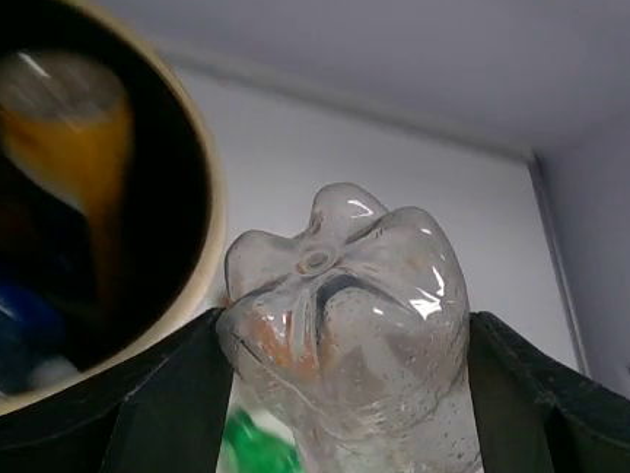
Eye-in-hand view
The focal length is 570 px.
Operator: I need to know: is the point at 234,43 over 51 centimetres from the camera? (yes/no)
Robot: Yes
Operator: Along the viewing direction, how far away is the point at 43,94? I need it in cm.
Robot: 32.4 centimetres
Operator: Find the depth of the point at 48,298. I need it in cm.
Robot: 41.6 centimetres
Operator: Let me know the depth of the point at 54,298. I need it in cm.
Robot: 41.4 centimetres
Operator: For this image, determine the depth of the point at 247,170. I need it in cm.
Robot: 66.7 centimetres
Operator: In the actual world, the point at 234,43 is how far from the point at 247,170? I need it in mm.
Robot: 141 millimetres
